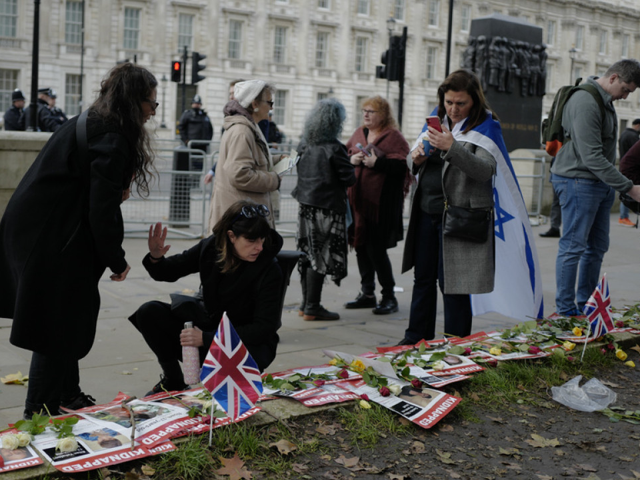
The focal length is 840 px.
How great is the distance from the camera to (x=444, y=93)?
5.14m

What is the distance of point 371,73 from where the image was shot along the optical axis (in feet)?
180

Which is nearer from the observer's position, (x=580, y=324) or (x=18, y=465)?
(x=18, y=465)

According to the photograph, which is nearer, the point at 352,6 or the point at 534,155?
the point at 534,155

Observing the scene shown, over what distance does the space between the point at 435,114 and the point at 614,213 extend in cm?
1296

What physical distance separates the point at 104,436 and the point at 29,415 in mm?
702

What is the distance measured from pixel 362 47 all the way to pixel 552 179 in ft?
163

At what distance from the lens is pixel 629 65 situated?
5.93 m

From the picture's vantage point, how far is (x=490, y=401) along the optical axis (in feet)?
14.1

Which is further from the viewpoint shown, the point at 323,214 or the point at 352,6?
the point at 352,6

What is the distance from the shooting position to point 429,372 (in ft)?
14.5

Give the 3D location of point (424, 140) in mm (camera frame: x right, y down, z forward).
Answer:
(645, -616, 5202)

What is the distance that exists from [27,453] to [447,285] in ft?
9.33

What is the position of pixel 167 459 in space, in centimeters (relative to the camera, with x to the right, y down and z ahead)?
(-57, 82, 318)

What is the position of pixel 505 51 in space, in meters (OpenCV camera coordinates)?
(3.77, -3.84, 17.05)

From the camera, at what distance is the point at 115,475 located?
10.00ft

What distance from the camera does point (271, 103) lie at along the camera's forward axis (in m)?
5.52

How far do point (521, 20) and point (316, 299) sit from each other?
13346mm

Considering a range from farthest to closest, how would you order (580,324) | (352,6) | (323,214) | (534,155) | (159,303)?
1. (352,6)
2. (534,155)
3. (323,214)
4. (580,324)
5. (159,303)

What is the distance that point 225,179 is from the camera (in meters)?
5.59

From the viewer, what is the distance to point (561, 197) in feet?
20.4

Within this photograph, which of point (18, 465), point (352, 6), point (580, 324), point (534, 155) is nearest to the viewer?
point (18, 465)

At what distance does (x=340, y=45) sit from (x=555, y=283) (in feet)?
151
